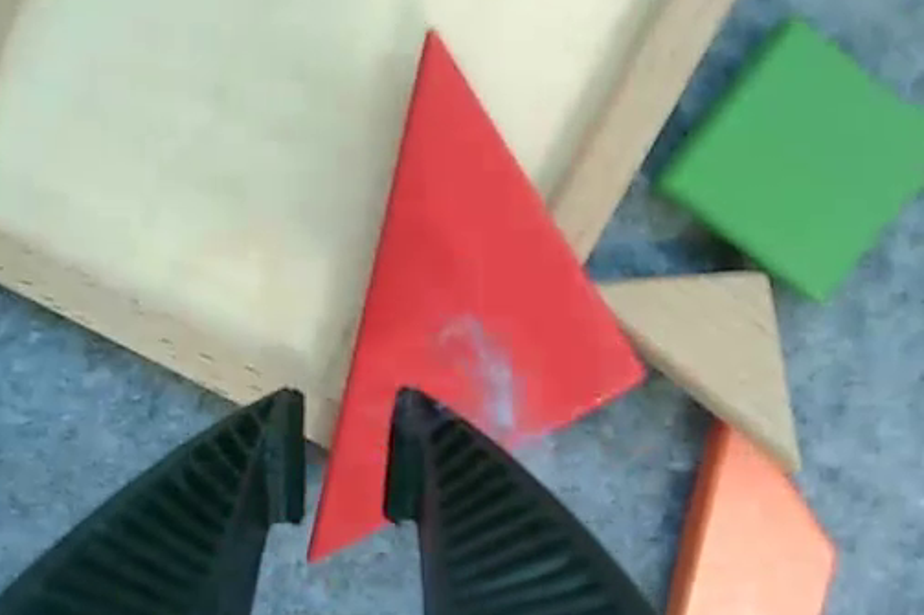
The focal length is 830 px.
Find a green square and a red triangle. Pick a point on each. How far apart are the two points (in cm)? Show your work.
Green square: pixel (803, 162), depth ≈ 14.1 cm
Red triangle: pixel (485, 314), depth ≈ 14.4 cm
Difference in the image plane ≈ 5.9 cm
Depth difference = 14.4 - 14.1 = 0.3 cm
Distance = sqrt(difference in the image plane^2 + depth difference^2) = sqrt(5.9^2 + 0.3^2) = 5.9 cm
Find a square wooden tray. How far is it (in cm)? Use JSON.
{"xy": [146, 134], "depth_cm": 15.0}
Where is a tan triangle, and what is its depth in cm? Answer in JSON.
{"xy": [700, 327], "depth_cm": 14.6}
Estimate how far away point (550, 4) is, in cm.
14.4
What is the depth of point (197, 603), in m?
0.084
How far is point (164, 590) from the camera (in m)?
0.085
